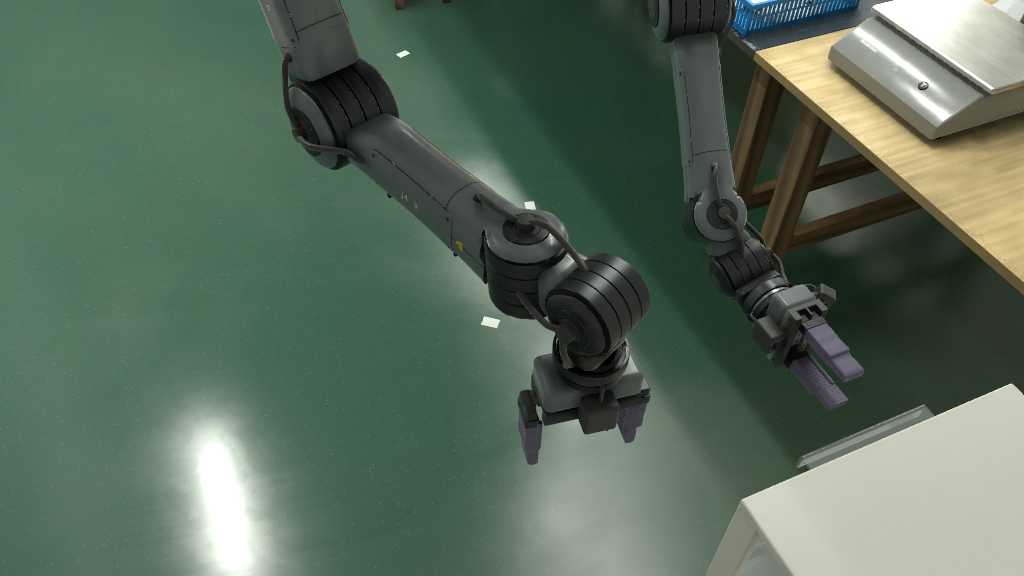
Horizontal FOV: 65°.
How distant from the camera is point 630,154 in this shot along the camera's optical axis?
8.690 feet

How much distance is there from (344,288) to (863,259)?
1.498 metres

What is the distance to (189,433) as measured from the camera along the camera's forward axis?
6.269 ft

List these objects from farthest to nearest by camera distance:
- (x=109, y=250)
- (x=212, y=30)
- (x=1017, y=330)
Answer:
1. (x=212, y=30)
2. (x=109, y=250)
3. (x=1017, y=330)

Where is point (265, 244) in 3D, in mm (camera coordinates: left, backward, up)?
(721, -2342, 127)

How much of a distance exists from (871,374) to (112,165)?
2347 mm

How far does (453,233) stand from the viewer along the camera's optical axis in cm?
73.0

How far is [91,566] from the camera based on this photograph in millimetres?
1690

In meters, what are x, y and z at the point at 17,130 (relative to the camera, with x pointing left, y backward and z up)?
(1.659, -2.687, 0.528)

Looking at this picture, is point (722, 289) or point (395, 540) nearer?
point (722, 289)

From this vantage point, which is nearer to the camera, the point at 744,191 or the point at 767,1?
the point at 767,1

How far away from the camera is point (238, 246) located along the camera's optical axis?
2335 mm

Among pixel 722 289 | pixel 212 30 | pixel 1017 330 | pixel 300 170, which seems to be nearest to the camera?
pixel 722 289

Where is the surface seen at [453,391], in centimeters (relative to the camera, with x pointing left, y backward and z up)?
(14.6, -200.3, -25.9)

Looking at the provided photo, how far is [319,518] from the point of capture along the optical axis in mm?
1770

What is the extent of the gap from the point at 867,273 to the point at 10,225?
2.515 m

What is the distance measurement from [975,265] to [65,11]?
3420mm

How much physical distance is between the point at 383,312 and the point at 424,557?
0.705 metres

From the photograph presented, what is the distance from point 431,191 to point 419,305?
57.97 inches

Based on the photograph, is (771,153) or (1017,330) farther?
(771,153)

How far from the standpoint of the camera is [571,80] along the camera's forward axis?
2.934 meters

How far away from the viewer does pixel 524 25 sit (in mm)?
3190

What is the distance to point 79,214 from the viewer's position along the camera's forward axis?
2.416 metres
